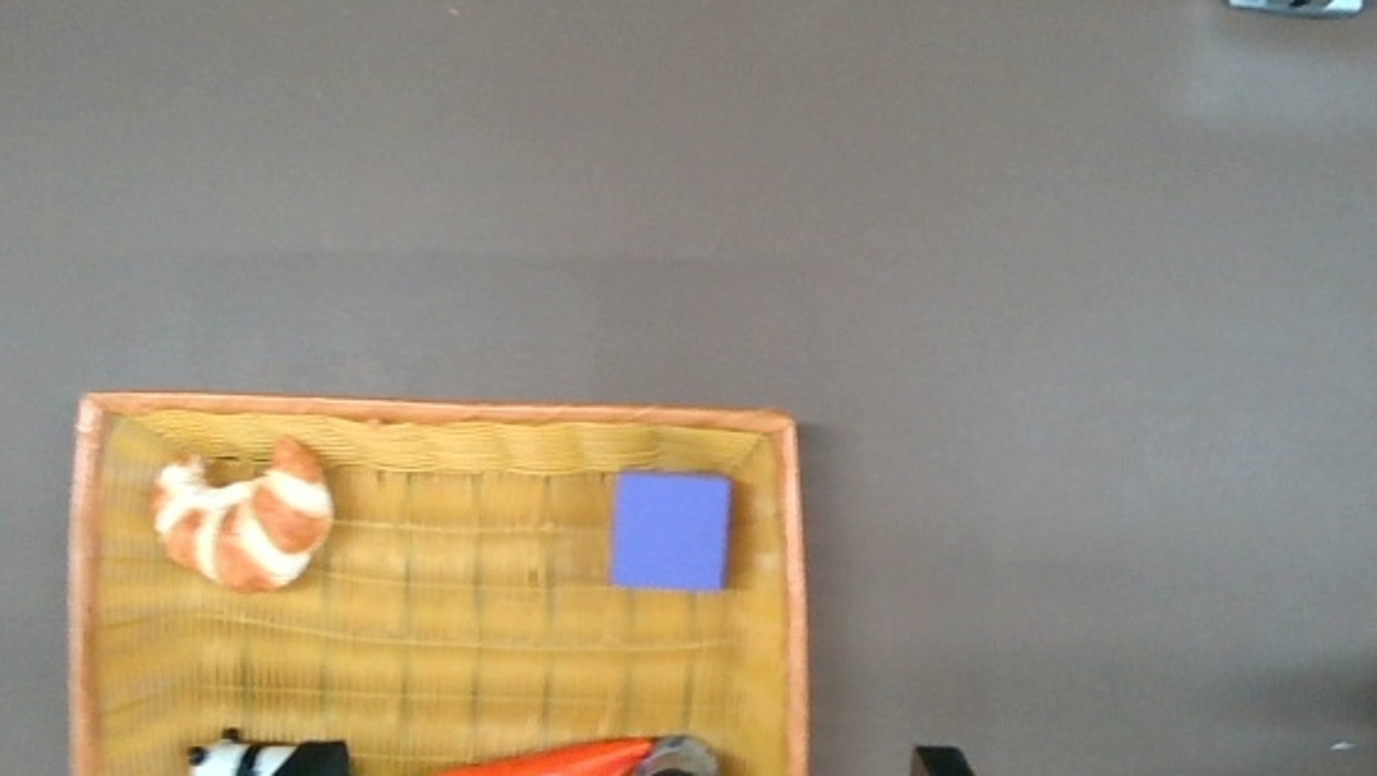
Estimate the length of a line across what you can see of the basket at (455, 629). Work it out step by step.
Actual span ≈ 40.0 cm
Edge pixels: (73, 653), (806, 675)
Span in the image = √((806 − 73)² + (675 − 653)²) = 733 px
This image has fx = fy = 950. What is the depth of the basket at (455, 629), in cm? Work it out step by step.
Depth = focal length × actual span ÷ span in the image = 950 × 40.0 ÷ 733 = 51.8 cm
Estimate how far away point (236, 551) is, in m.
0.527
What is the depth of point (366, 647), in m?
0.572
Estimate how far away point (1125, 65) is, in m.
0.585
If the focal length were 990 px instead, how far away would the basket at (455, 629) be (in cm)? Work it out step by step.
Depth = focal length × actual span ÷ span in the image = 990 × 40.0 ÷ 733 = 54.0 cm
